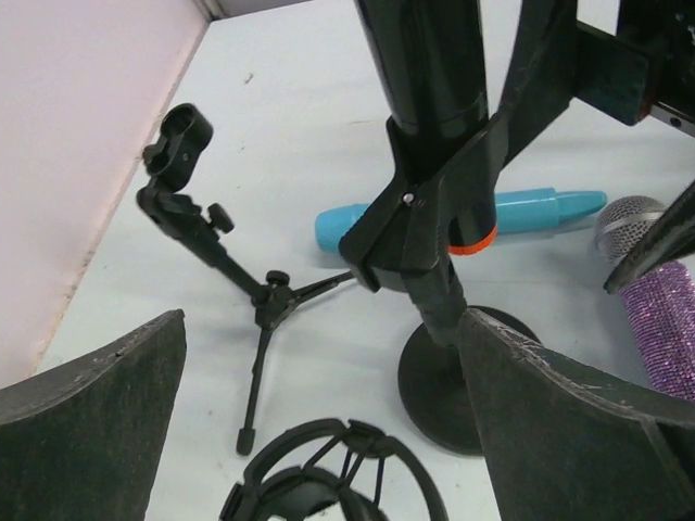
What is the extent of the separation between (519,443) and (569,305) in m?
0.283

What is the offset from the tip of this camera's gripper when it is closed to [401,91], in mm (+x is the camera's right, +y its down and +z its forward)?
(26, -76, 10)

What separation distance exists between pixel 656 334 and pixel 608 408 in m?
0.275

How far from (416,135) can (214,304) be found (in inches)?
13.65

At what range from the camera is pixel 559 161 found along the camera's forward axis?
41.8 centimetres

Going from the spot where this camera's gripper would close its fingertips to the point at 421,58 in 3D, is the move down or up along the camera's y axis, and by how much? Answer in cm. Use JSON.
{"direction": "up", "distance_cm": 8.2}

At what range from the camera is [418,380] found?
1.166 feet

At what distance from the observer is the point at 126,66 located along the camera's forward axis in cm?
63.3

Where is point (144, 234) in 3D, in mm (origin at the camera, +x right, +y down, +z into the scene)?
(-245, -31, 552)

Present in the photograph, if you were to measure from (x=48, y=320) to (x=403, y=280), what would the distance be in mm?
541

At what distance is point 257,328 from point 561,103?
0.306 m

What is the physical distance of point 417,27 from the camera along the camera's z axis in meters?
0.139

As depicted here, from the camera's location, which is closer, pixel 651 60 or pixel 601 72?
pixel 651 60

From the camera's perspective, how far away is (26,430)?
68 millimetres

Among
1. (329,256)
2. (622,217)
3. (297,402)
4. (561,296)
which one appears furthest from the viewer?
(329,256)

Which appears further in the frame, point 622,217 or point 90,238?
point 90,238

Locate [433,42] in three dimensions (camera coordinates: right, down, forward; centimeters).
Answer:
(2.6, -6.6, 14.3)

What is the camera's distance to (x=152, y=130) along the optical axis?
66.6 cm

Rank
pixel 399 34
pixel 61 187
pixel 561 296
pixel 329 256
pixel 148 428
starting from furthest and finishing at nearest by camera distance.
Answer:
1. pixel 61 187
2. pixel 329 256
3. pixel 561 296
4. pixel 399 34
5. pixel 148 428

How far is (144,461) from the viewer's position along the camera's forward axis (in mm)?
113

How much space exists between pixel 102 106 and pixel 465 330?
0.624 metres

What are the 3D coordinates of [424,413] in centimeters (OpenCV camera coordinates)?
(5.5, 11.1, 34.2)

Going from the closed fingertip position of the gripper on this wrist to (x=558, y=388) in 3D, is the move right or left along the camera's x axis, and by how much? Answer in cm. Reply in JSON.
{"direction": "right", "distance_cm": 4.7}

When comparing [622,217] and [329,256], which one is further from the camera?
[329,256]

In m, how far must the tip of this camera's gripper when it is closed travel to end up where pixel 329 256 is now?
0.300

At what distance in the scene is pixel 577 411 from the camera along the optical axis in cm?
8.0

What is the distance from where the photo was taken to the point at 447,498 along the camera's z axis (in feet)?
1.052
